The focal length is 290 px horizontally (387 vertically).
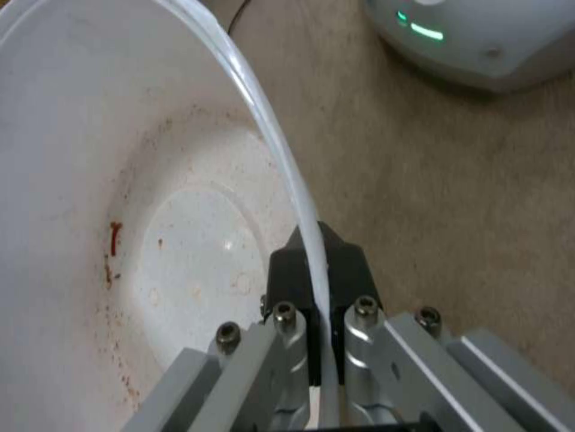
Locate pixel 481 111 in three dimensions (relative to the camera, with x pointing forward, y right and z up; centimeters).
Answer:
(60.2, 40.3, 16.4)

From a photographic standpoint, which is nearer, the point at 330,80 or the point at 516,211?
the point at 516,211

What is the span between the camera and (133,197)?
0.817 feet

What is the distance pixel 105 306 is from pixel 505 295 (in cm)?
68.4

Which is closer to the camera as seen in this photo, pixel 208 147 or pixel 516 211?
pixel 208 147

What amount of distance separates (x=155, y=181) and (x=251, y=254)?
0.321 ft

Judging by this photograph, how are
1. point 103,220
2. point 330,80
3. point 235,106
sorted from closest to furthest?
point 235,106, point 103,220, point 330,80

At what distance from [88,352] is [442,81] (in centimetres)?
70.9

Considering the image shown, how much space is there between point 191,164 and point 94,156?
3.02 inches

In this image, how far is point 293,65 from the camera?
0.821m

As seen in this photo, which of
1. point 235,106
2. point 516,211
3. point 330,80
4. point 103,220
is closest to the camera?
point 235,106

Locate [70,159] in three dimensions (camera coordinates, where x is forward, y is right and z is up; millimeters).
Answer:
(221, -164, 33)

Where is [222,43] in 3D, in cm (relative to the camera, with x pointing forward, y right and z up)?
(11.7, -2.6, 5.2)

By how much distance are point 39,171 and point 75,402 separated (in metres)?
0.134

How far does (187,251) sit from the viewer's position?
0.237 metres

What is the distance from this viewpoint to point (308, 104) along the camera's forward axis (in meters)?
0.796

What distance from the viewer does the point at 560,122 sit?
0.544 m

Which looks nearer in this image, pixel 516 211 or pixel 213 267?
pixel 213 267

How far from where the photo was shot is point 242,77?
4.51 inches

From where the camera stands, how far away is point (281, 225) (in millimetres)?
204

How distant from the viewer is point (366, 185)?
717 millimetres

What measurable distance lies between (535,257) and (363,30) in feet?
1.710

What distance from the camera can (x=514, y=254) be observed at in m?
0.576
